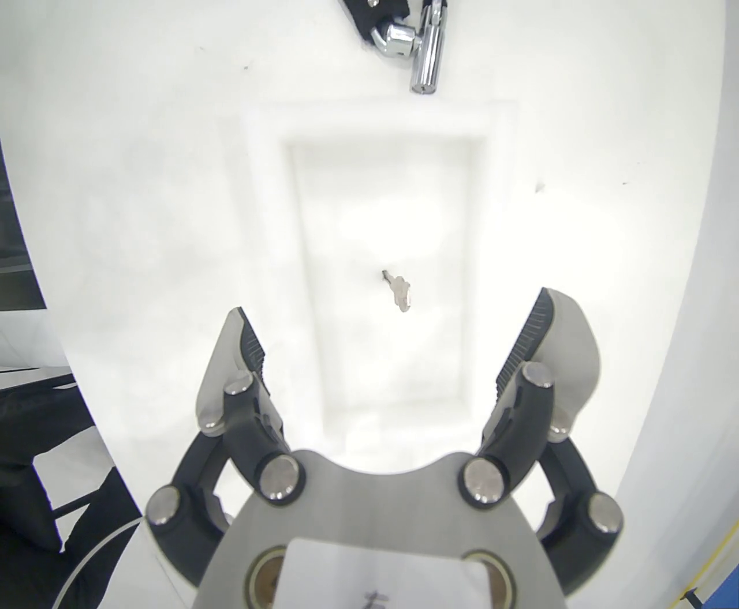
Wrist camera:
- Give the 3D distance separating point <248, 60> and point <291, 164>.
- ~2.7 in
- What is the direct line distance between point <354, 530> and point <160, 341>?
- ~9.4 in
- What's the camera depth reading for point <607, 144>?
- ~7.8 in
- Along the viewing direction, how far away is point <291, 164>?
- ~7.5 in
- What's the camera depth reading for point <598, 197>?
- ~8.3 in
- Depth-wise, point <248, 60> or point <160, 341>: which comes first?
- point <248, 60>
